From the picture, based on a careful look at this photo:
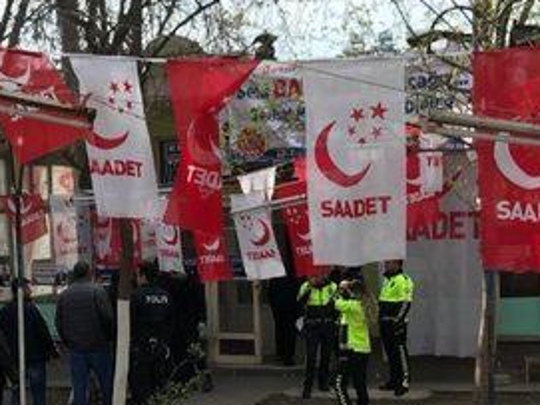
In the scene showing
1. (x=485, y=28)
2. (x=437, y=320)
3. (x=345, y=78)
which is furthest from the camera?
(x=437, y=320)

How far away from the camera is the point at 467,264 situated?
1481cm

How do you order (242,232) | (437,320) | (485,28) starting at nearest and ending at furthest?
(485,28) → (242,232) → (437,320)

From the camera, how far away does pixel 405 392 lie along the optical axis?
13.8 meters

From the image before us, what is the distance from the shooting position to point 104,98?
7.13m

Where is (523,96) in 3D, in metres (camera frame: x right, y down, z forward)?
(1.66, -0.68, 6.72)

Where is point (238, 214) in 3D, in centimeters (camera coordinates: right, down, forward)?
(-41, 16, 1243)

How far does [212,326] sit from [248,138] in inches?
133

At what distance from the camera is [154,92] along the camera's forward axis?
51.0 ft

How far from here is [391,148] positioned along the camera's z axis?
699 cm

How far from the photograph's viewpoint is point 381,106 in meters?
7.01

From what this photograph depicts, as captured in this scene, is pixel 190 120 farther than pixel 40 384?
No

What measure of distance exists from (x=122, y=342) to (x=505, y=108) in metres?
3.33

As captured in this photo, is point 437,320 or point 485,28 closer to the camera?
point 485,28

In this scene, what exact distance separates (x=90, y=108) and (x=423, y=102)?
6.38 metres

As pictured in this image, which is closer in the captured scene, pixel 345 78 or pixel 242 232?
pixel 345 78

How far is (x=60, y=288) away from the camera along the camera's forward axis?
16.3 metres

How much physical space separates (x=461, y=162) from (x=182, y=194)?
21.8ft

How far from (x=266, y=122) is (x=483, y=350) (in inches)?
213

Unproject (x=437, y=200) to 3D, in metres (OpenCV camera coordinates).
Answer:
(2.14, -0.01, 12.85)

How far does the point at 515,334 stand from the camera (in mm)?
15392

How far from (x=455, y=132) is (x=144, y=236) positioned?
8.66 metres

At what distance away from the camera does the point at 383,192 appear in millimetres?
6983
